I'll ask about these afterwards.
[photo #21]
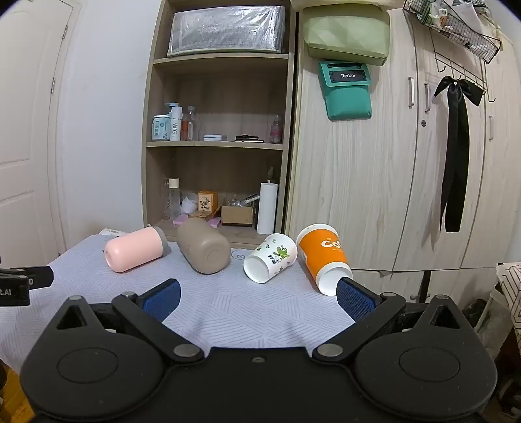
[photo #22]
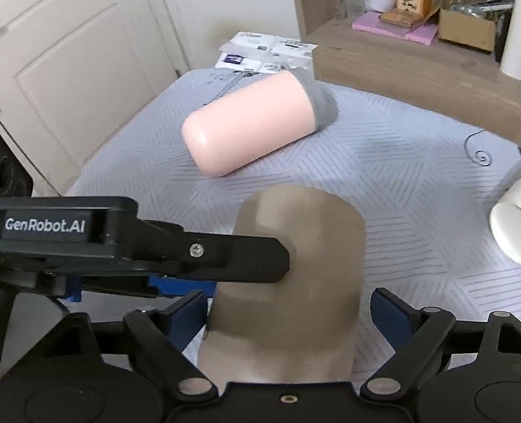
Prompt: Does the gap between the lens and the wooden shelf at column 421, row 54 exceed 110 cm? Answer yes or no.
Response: No.

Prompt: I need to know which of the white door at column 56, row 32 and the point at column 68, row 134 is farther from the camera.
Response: The point at column 68, row 134.

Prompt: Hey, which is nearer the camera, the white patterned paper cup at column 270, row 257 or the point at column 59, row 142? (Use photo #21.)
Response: The white patterned paper cup at column 270, row 257.

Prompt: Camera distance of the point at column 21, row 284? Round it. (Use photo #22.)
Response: 11 cm.

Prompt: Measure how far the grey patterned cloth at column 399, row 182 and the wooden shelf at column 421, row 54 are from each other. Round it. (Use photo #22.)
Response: 42 cm.

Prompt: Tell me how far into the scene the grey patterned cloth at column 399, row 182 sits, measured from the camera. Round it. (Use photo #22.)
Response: 23 cm.

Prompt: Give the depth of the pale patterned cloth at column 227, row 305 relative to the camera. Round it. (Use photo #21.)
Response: 33 cm.

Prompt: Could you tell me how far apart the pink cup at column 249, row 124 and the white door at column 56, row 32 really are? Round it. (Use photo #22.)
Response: 110 cm.

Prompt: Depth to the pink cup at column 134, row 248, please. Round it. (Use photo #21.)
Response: 38 cm.

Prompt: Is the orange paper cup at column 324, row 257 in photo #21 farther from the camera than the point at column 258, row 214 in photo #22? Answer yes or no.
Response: Yes.

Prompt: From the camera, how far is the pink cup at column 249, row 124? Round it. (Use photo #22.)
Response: 24 cm.

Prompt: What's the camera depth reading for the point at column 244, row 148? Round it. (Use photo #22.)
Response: 25 cm.

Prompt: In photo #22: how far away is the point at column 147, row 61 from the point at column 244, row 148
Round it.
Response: 124 cm.

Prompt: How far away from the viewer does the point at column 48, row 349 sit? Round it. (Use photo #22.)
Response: 6 cm.

